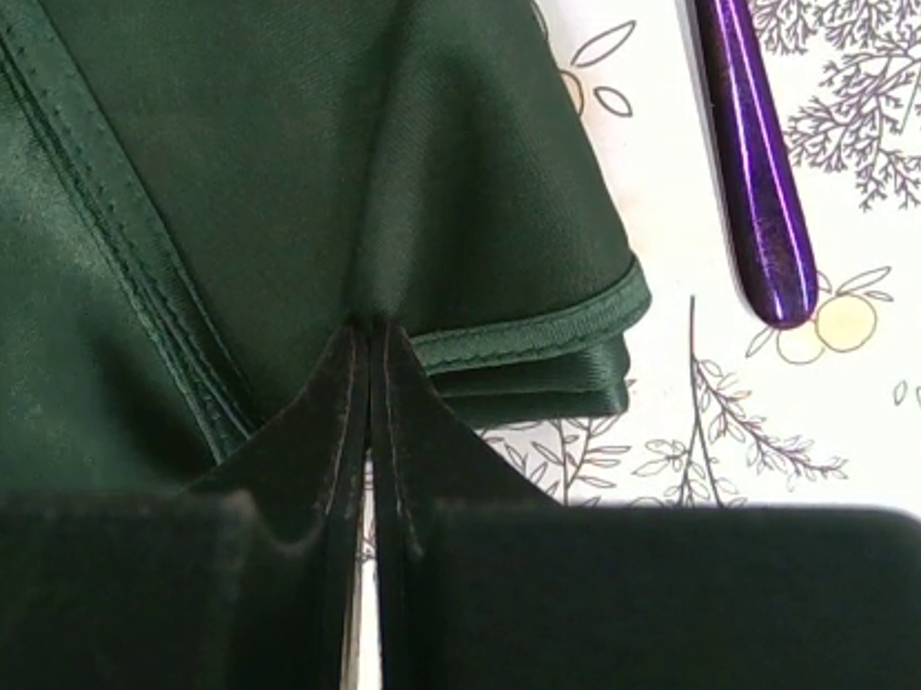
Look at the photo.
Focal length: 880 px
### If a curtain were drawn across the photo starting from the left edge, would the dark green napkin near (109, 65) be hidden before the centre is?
Yes.

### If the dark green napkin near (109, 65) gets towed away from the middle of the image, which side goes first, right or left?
Left.

